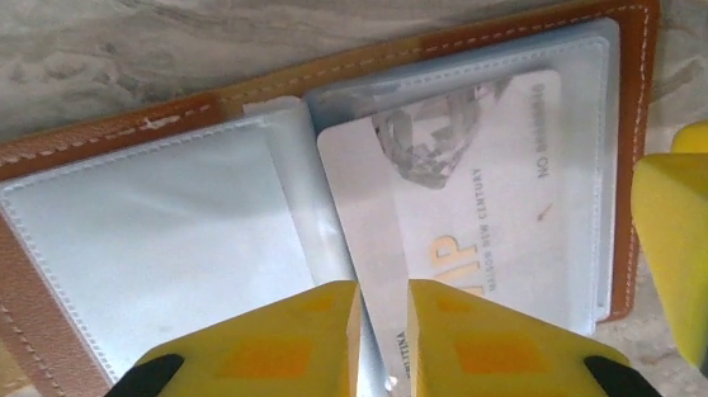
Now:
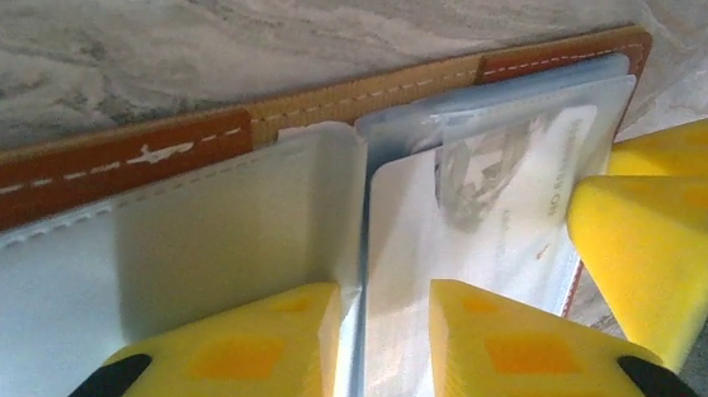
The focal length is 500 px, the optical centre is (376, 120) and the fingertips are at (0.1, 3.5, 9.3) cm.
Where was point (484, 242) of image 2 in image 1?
[456, 198]
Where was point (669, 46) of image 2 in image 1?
[697, 5]
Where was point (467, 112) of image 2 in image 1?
[393, 84]
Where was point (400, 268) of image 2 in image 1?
[369, 213]
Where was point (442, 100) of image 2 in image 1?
[380, 75]
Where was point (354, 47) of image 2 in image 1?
[289, 34]
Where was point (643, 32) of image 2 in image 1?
out of view
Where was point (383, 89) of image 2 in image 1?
[326, 69]
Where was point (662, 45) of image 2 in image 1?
[685, 4]
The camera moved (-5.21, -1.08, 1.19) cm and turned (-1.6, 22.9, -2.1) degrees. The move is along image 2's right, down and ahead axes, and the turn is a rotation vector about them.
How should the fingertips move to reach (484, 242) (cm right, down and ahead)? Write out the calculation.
Match in image 1: (456, 198)
Lens distortion: small
Without the rotation = (456, 198) rotated by (1.6, -22.9, 2.1) degrees = (250, 184)
Disparity in x = 250 − 484 = -234 px
Pixels from centre = 250 − 376 = -126 px
Depth = (focal length × move right − pixels from centre × move ahead) / disparity = (500 × (-5.21) − (-126) × 1.19) / (-234) = (-2605 − (-149.94)) / (-234) = -2455.06 / (-234) = 10.5 cm
Right of the camera = (x − centre x) × depth / focal length = (484 − 376) × 10.5 / 500 = 2.3 cm
Down from the camera = (y − centre y) × depth / focal length = (242 − 120) × 10.5 / 500 = 2.6 cm
From the fingertips = (right, down, depth) − fingertips = (2.3, 2.6, 10.5) − (0.1, 3.5, 9.3) = (2.2, -0.9, 1.2) cm
Between the fingers? no
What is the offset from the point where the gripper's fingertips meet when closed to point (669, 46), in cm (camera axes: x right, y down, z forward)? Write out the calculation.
Match in image 1: (697, 5)
Lens distortion: small
Without the rotation = (697, 5) rotated by (1.6, -22.9, 2.1) degrees = (467, 15)
Disparity in x = 467 − 669 = -202 px
Pixels from centre = 467 − 376 = 91 px
Depth = (focal length × move right − pixels from centre × move ahead) / disparity = (500 × (-5.21) − 91 × 1.19) / (-202) = (-2605 − 108.29) / (-202) = -2713.29 / (-202) = 13.4 cm
Right of the camera = (x − centre x) × depth / focal length = (669 − 376) × 13.4 / 500 = 7.9 cm
Down from the camera = (y − centre y) × depth / focal length = (46 − 120) × 13.4 / 500 = -2.0 cm
From the fingertips = (right, down, depth) − fingertips = (7.9, -2.0, 13.4) − (0.1, 3.5, 9.3) = (7.8, -5.5, 4.1) cm
Between the fingers? no
